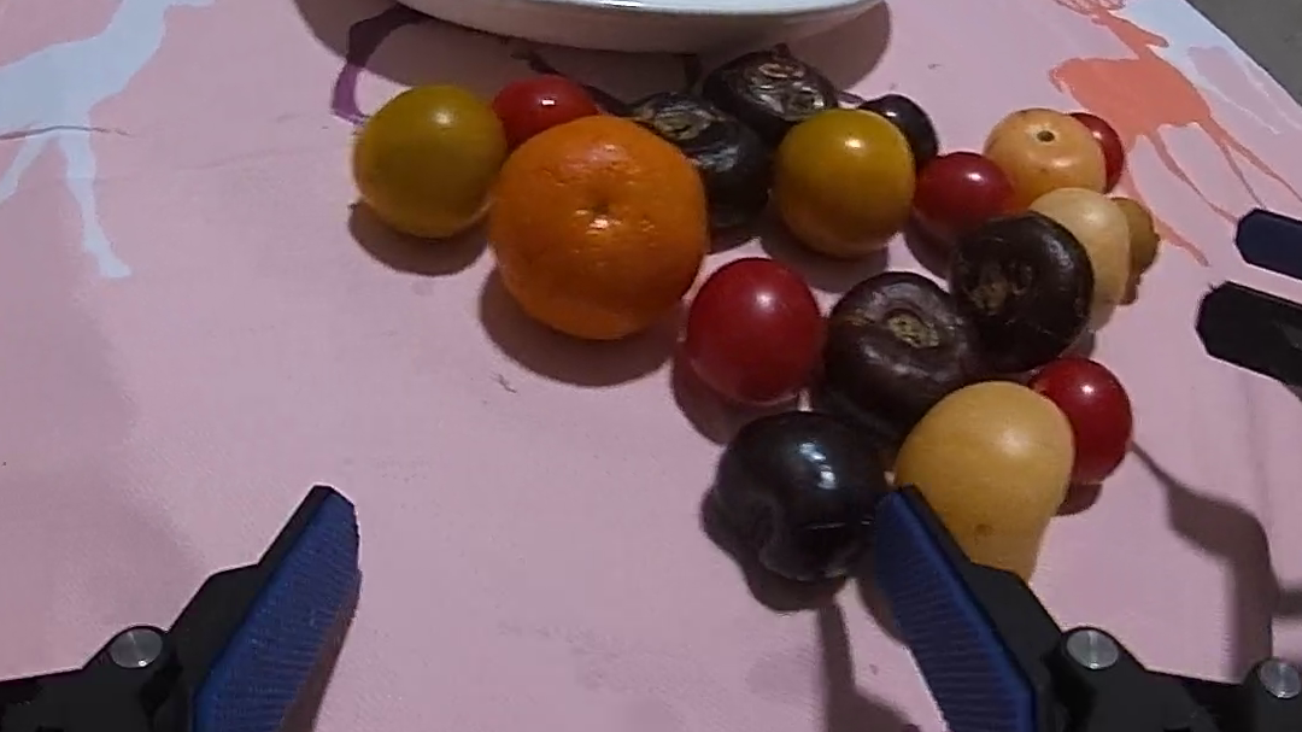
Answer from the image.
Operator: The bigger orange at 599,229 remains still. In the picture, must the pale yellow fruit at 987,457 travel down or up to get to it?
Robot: up
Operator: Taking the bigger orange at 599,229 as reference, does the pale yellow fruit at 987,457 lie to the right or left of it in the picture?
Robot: right
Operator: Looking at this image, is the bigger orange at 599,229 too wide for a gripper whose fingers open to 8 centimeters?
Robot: No
